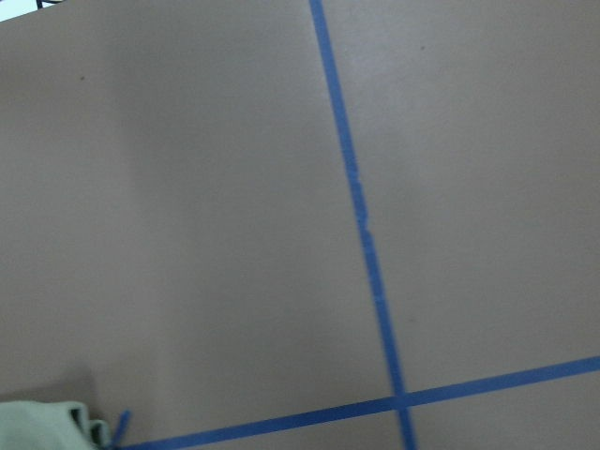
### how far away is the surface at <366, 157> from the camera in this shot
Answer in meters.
Somewhere near 0.346 m.

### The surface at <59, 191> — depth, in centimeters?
It's about 37.9 cm away.

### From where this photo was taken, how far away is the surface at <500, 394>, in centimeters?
Looks like 31.6 cm.

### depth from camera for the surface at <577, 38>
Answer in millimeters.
I'd estimate 332 mm.

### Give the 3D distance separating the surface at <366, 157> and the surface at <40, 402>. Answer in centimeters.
Just about 33.7 cm.

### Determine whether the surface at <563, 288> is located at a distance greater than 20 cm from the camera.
yes

